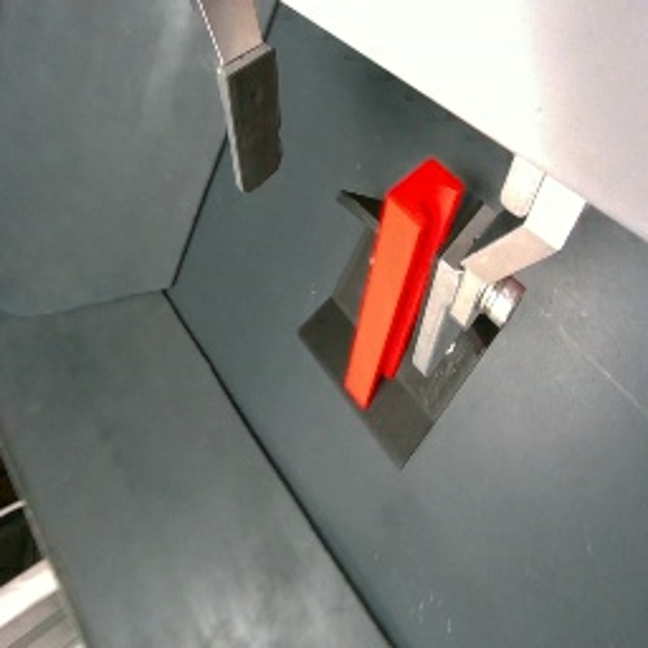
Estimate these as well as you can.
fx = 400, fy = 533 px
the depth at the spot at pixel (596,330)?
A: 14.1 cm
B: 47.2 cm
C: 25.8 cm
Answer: C
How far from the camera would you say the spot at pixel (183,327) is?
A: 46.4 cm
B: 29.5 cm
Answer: A
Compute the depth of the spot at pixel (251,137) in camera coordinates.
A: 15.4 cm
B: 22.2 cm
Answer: A
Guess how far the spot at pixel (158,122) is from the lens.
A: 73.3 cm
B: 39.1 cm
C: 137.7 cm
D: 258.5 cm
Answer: B
